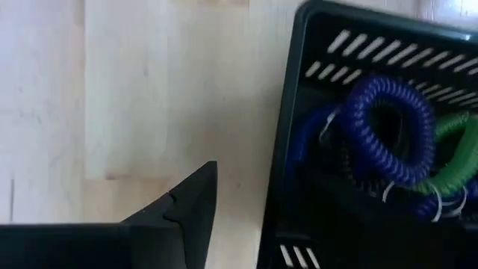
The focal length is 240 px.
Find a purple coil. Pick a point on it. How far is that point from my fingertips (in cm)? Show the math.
Where the fingertips would meet: pixel (261, 175), depth ~ 10.9 cm
Purple coil: pixel (376, 88), depth ~ 10.8 cm
Forward = object depth - fingertip depth = 10.8 - 10.9 = -0.1 cm
Right of the fingertips ~ 5.1 cm
Down from the fingertips ~ -3.9 cm
Total distance = sqrt(forward**2 + right**2 + down**2) = sqrt((-0.1)**2 + 5.1**2 + (-3.9)**2) = 6.4 cm
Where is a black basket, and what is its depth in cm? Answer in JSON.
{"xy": [340, 232], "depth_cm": 7.0}
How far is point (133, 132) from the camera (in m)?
0.127
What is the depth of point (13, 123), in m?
0.121
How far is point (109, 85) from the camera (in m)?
0.127
